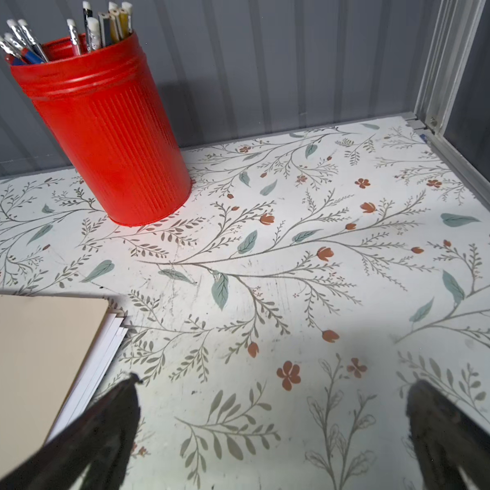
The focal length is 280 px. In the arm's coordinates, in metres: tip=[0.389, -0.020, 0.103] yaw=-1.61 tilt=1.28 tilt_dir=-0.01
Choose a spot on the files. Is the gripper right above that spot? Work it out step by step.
Files: pixel (108, 339)
Spot straight below the gripper: (287, 456)
Gap right in the picture ≈ -0.140 m
Gap up in the picture ≈ 0.076 m
Picture right, in the arm's axes = (cos(yaw), sin(yaw)) = (cos(-1.61), sin(-1.61)) = (-0.039, -0.999)
Picture up, in the arm's axes = (-sin(yaw), cos(yaw)) = (0.999, -0.039)
Move = gap right * picture right + gap up * picture up = -0.140 * (-0.039, -0.999) + 0.076 * (0.999, -0.039) = (0.081, 0.137) m
New position = tip + move = (0.389, -0.020) + (0.081, 0.137) = (0.470, 0.117) m
Length of the move = sqrt(0.081^2 + 0.137^2) = 0.159 m
Lined up (within 0.02 m)? 0.159 >= 0.02, so no
